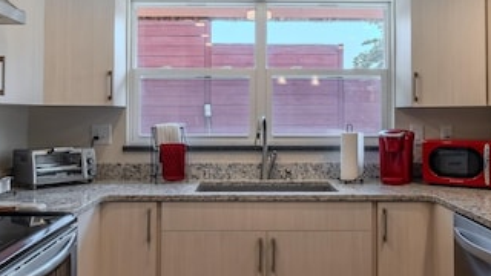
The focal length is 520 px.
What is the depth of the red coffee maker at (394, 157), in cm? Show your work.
Edges: (396, 129), (396, 185)
Physical span ≈ 32.4 cm
Span in pixels = 185 − 129 = 56 px
Distance from the camera = focal length × physical span ÷ span in pixels = 520 × 32.4 ÷ 56 = 300.9 cm
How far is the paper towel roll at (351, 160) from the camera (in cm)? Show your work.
Edges: (351, 131), (351, 182)
Physical span ≈ 30.1 cm
Span in pixels = 182 − 131 = 51 px
Distance from the camera = focal length × physical span ÷ span in pixels = 520 × 30.1 ÷ 51 = 306.9 cm
